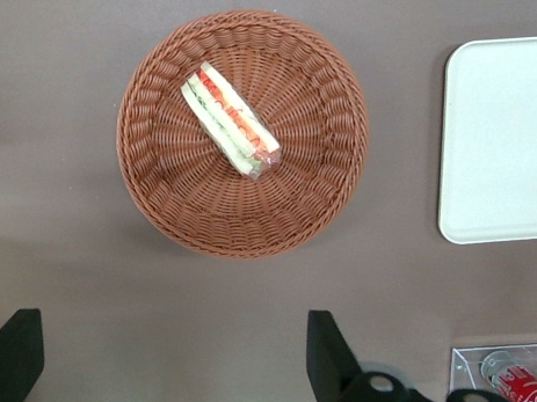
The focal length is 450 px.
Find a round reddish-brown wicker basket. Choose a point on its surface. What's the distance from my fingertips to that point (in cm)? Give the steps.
Where the fingertips would meet: pixel (178, 316), depth ~ 16.3 cm
Round reddish-brown wicker basket: pixel (151, 190), depth ~ 55.5 cm
Ahead = object depth - fingertip depth = 55.5 - 16.3 = 39.2 cm
Right of the fingertips ~ -6.3 cm
Down from the fingertips ~ -3.1 cm
Distance = sqrt(ahead**2 + right**2 + down**2) = sqrt(39.2**2 + (-6.3)**2 + (-3.1)**2) = 39.8 cm
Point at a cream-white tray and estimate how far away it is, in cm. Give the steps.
Position in the image: (516, 137)
Opposite edges: (508, 38), (508, 240)
Apparent size = 240 - 38 = 202 px
Actual size ~ 26.7 cm
Distance from the camera = focal length * actual size / apparent size = 450 * 26.7 / 202 = 59.5 cm
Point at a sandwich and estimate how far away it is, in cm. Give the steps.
Position in the image: (229, 121)
Opposite edges: (211, 136), (248, 105)
Apparent size = sqrt((248 - 211)**2 + (136 - 105)**2) = 48 px
Actual size ~ 5.1 cm
Distance from the camera = focal length * actual size / apparent size = 450 * 5.1 / 48 = 47.8 cm
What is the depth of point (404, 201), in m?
0.600
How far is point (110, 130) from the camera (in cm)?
57.4
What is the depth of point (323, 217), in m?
0.550
